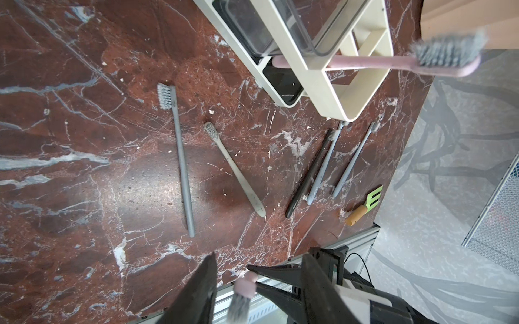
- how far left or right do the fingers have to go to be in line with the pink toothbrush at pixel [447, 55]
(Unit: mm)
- 82 mm right
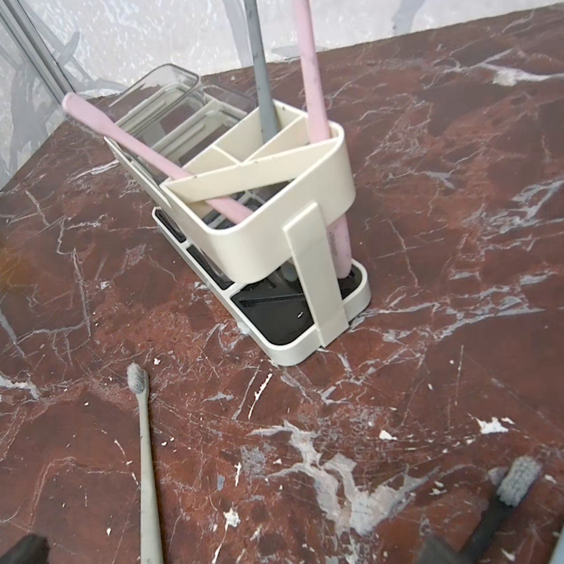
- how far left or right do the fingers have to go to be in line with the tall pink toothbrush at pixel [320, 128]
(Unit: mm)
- 42 mm right
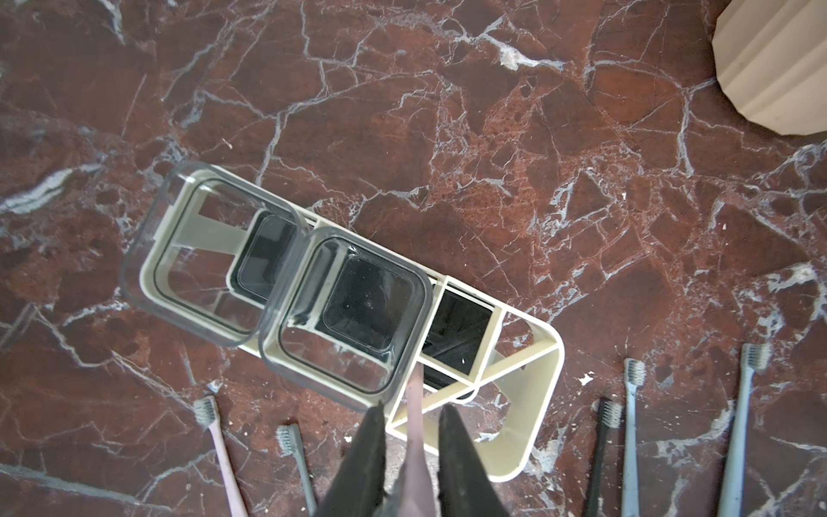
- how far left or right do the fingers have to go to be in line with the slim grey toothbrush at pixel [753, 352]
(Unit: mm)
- 314 mm right
